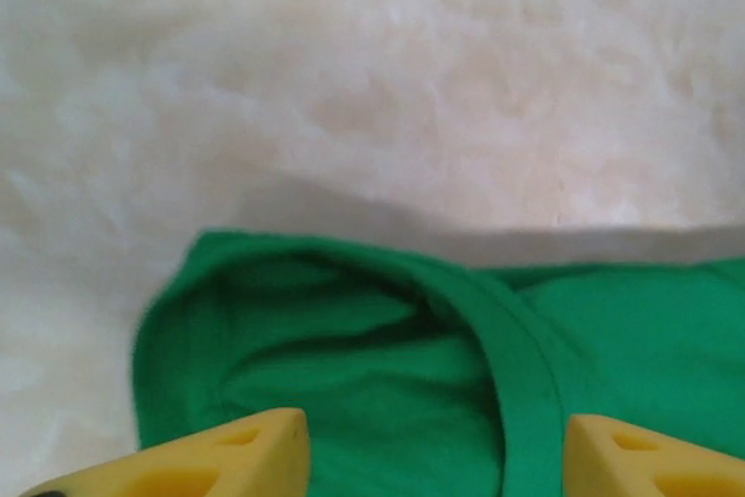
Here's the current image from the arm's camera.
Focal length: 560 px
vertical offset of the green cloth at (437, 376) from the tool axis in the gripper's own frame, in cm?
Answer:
down 5.0 cm
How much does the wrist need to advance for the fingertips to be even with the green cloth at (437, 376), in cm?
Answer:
7.6 cm
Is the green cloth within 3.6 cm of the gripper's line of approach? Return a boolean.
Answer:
false
